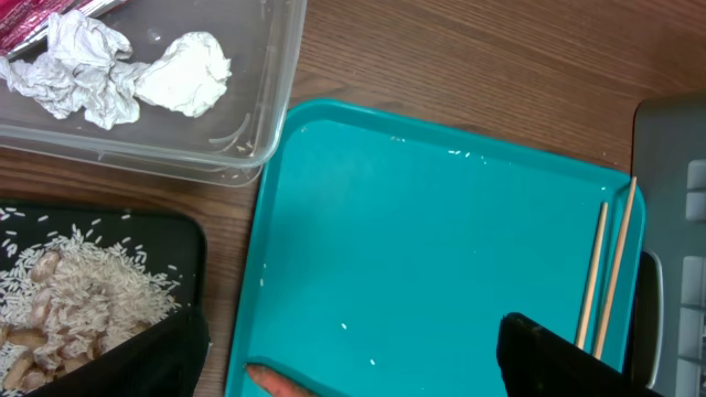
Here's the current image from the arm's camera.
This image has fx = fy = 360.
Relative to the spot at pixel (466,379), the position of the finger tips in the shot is higher.
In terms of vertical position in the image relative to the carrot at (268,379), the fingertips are further up.
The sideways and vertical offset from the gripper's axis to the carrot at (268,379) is 7.0 cm left and 18.7 cm down.
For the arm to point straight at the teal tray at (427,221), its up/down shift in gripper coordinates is 9.4 cm down.
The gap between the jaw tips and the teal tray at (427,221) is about 25.2 cm.
